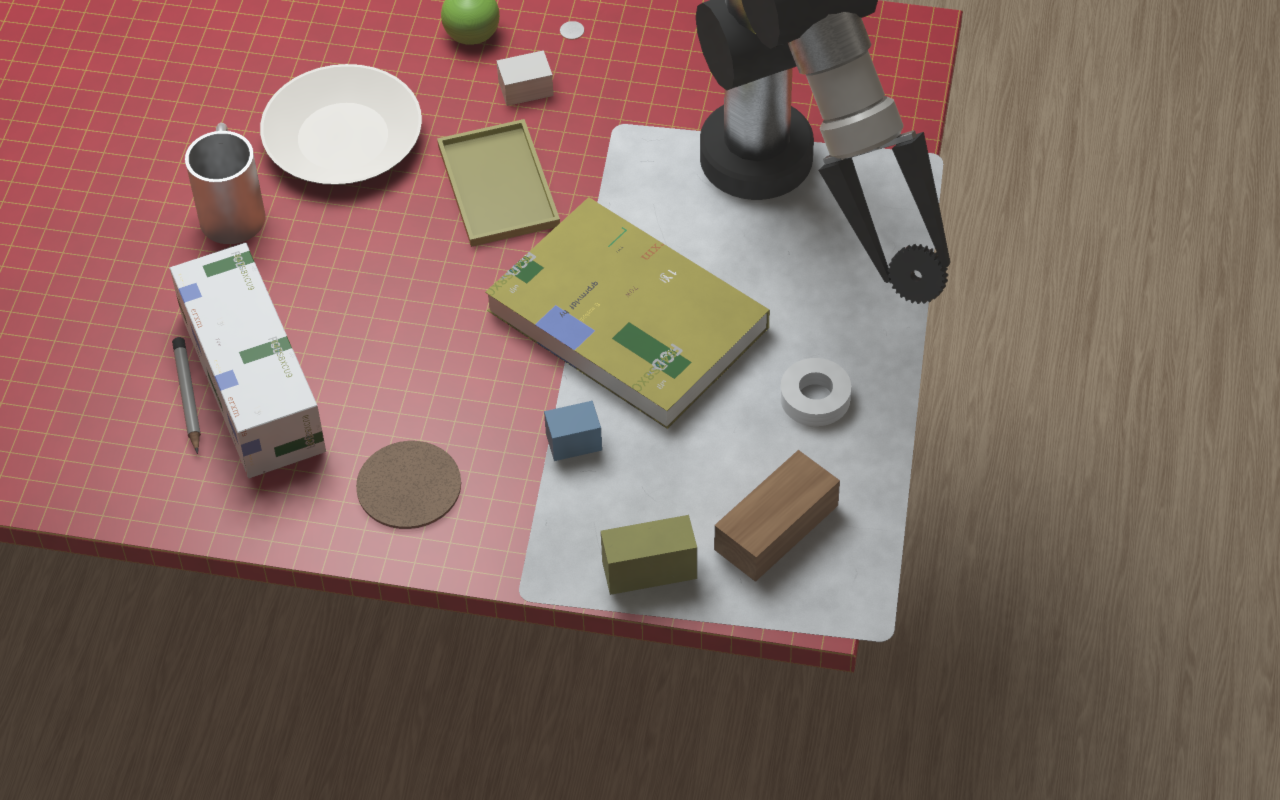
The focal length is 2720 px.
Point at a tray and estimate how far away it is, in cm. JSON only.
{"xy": [498, 182], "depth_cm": 271.7}
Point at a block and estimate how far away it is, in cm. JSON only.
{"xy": [525, 78], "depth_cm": 276.3}
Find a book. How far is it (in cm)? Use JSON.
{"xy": [628, 311], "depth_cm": 258.2}
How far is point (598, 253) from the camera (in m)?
2.625
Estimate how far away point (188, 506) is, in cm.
249.3
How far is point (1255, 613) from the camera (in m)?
3.283
